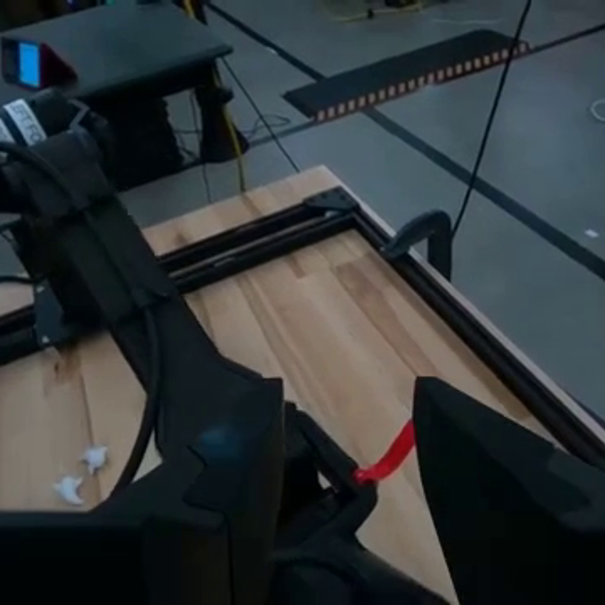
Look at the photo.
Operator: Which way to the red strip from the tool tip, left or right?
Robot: right
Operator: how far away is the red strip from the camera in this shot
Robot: 29.2 cm
